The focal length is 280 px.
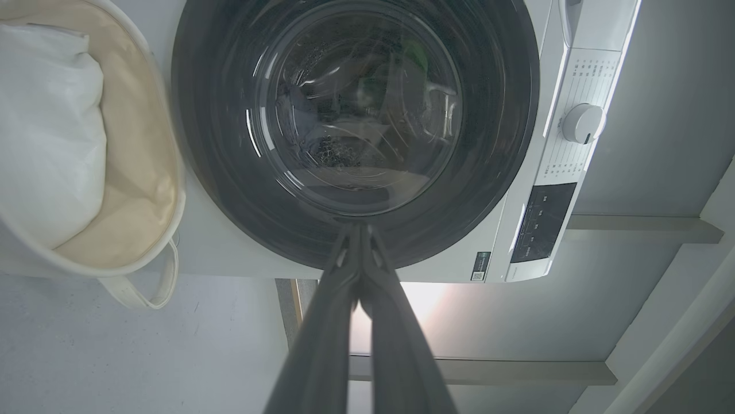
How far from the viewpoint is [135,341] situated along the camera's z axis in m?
0.60

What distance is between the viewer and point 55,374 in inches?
17.14

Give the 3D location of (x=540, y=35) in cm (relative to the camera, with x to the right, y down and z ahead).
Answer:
(21.9, -20.6, 34.7)

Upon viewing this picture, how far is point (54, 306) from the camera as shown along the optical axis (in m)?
0.44

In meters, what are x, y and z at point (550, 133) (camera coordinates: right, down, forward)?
(0.266, -0.096, 0.402)

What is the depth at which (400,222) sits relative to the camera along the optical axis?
45.9cm

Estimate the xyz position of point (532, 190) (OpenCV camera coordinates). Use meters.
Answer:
(0.263, -0.015, 0.445)

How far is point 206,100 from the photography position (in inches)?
14.91

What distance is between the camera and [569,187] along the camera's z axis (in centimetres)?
44.2

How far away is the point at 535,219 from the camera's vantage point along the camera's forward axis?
46.8cm

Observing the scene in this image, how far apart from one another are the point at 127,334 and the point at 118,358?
4.7 cm

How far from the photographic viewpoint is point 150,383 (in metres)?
0.65

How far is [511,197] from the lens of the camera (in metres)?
0.45

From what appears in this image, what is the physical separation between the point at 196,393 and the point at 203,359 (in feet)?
0.30
